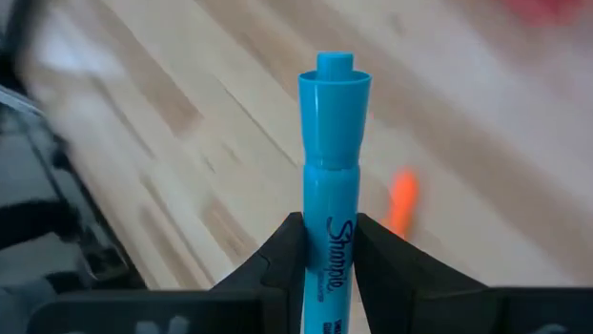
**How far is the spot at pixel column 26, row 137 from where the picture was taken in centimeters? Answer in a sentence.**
Seen from the camera, the spot at pixel column 26, row 137 lies at a depth of 56.2 centimetres.

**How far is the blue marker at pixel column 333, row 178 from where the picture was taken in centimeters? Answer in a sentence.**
Seen from the camera, the blue marker at pixel column 333, row 178 lies at a depth of 8.2 centimetres.

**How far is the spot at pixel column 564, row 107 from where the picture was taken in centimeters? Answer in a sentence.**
Seen from the camera, the spot at pixel column 564, row 107 lies at a depth of 19.7 centimetres.

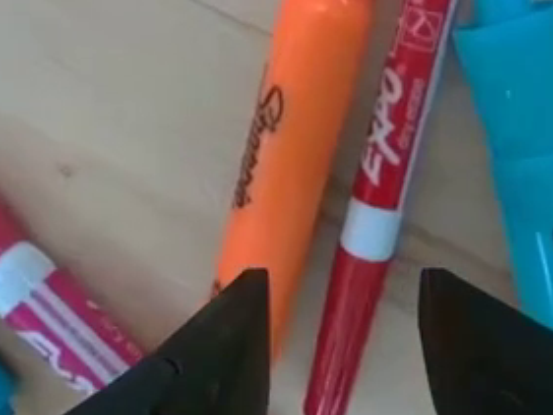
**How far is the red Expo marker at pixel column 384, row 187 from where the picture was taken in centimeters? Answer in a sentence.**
Seen from the camera, the red Expo marker at pixel column 384, row 187 lies at a depth of 12.1 centimetres.

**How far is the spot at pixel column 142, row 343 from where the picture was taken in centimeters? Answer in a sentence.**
Seen from the camera, the spot at pixel column 142, row 343 lies at a depth of 16.3 centimetres.

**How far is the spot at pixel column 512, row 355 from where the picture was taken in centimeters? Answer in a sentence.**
Seen from the camera, the spot at pixel column 512, row 355 lies at a depth of 7.3 centimetres.

